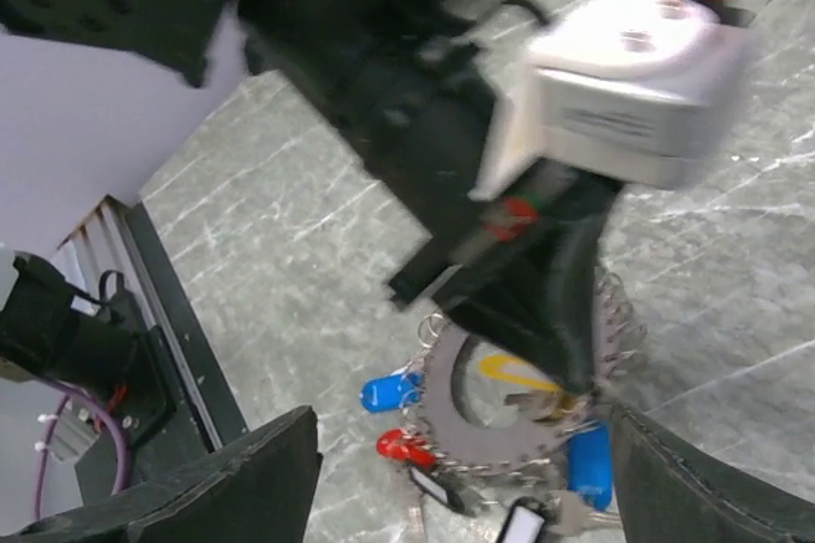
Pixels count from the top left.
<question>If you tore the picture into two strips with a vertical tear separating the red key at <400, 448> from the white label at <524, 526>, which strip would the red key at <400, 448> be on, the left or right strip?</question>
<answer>Left.</answer>
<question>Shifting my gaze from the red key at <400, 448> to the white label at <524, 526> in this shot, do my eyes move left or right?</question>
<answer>Right.</answer>
